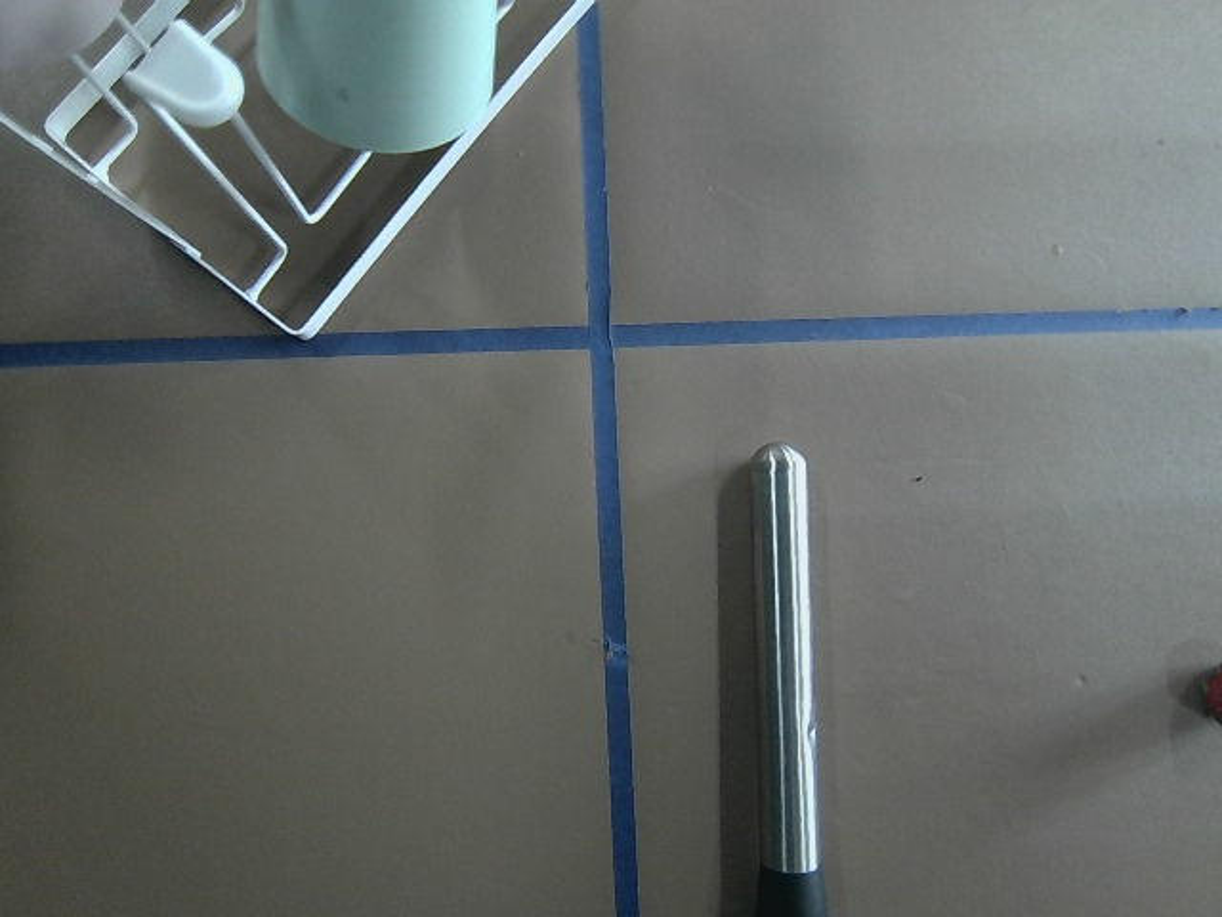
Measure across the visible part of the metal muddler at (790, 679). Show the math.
Actual span ≈ 2.3 cm
Edge pixels: (759, 680), (815, 679)
Apparent span = √((815 - 759)² + (680 - 679)²) = 56 px
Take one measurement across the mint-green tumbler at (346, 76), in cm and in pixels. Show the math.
Actual span ≈ 7.0 cm
Edge pixels: (262, 76), (491, 76)
Apparent span = 491 - 262 = 229 px
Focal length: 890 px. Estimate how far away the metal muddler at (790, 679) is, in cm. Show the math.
Depth = focal length · actual span / apparent span = 890 · 2.3 / 56 = 36.6 cm
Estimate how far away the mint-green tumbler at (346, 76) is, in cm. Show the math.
Depth = focal length · actual span / apparent span = 890 · 7.0 / 229 = 27.2 cm
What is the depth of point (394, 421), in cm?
36.8
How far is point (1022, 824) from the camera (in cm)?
38.6
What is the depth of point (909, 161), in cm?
39.0
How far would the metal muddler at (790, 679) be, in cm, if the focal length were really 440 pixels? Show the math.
Depth = focal length · actual span / apparent span = 440 · 2.3 / 56 = 18.1 cm
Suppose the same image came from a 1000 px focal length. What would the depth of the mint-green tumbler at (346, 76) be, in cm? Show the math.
Depth = focal length · actual span / apparent span = 1000 · 7.0 / 229 = 30.6 cm
